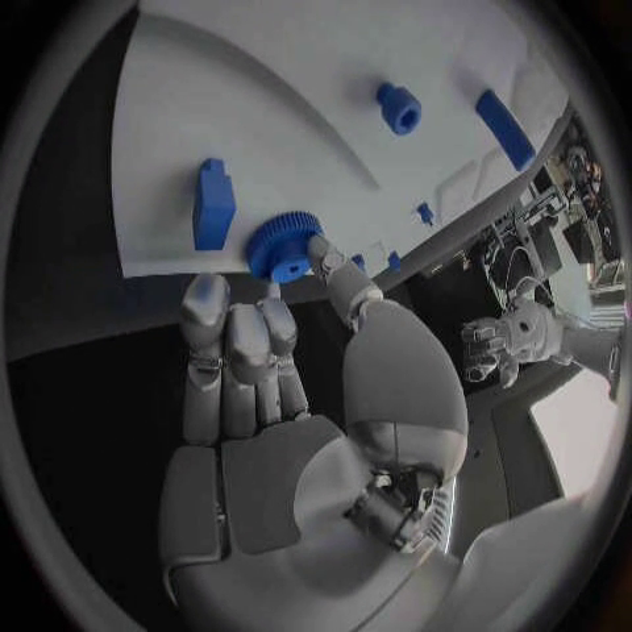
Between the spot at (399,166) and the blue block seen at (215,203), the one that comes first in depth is the blue block seen at (215,203).
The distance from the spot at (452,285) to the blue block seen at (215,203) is 3.17 meters.
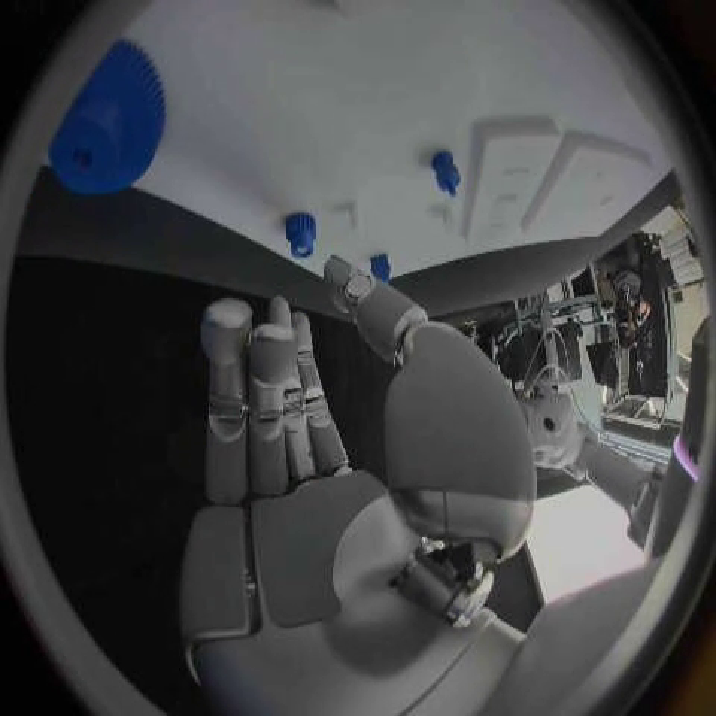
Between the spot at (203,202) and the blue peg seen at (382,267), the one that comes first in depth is the spot at (203,202).
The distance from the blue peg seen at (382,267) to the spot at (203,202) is 0.16 meters.
